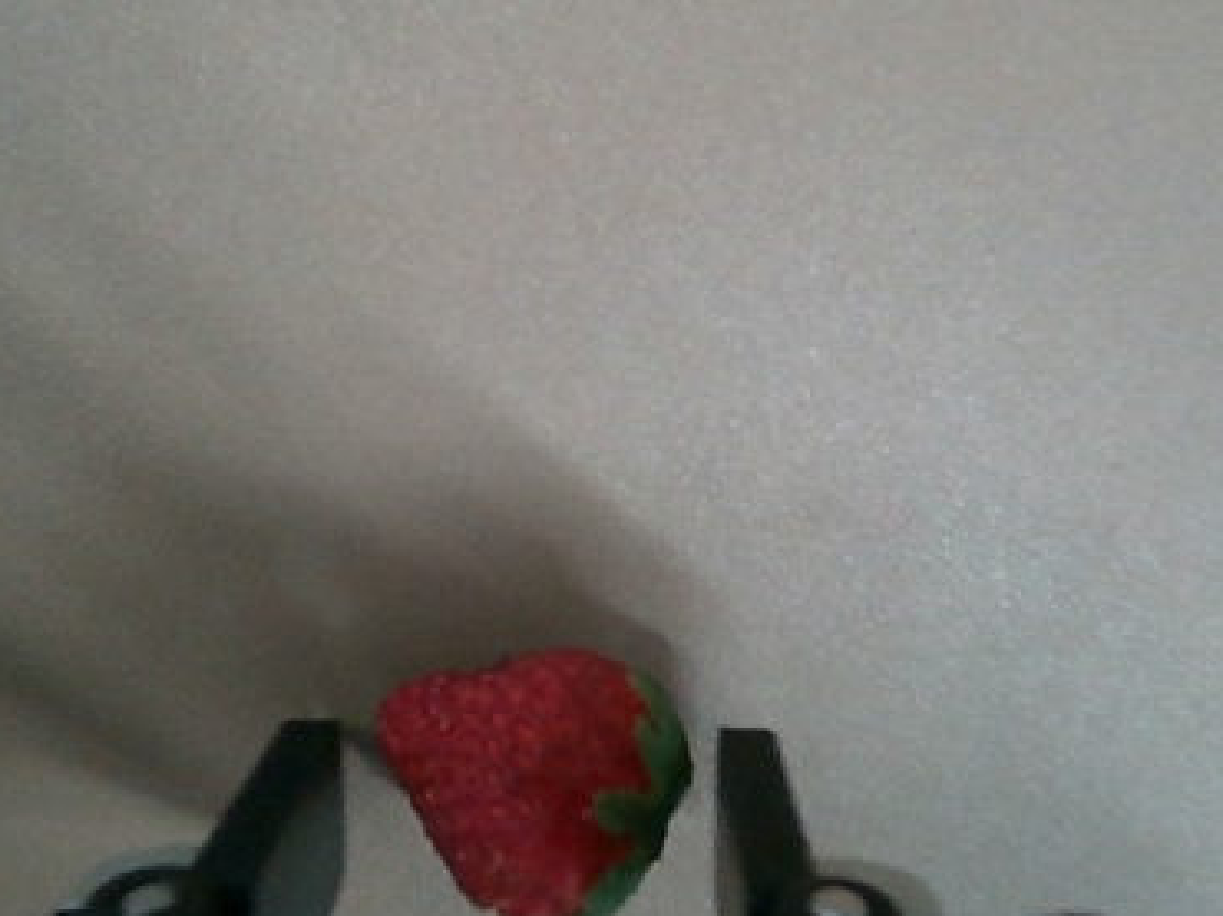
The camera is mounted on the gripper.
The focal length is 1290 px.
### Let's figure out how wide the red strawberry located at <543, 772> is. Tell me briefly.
roughly 1.2 inches

